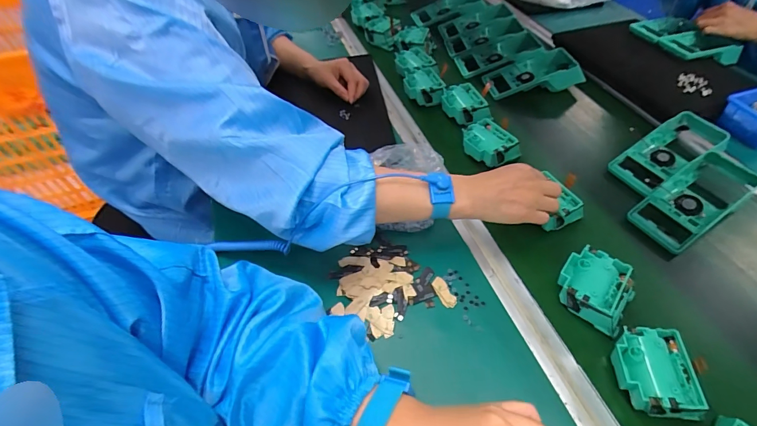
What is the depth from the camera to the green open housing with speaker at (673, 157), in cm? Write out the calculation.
Opposite edges: (620, 180), (715, 125)
Real size across the view ≈ 17.5 cm
Size in pixels = √((715 - 620)² + (180 - 125)²) = 110 px
Focal length ≈ 380 px
Depth = focal length · real size / size in pixels = 380 · 17.5 / 110 = 60.5 cm
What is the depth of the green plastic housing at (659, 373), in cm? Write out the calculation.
Opposite edges: (624, 328), (702, 419)
Real size across the view ≈ 11.8 cm
Size in pixels = √((702 - 624)² + (419 - 328)²) = 120 px
Depth = focal length · real size / size in pixels = 380 · 11.8 / 120 = 37.4 cm
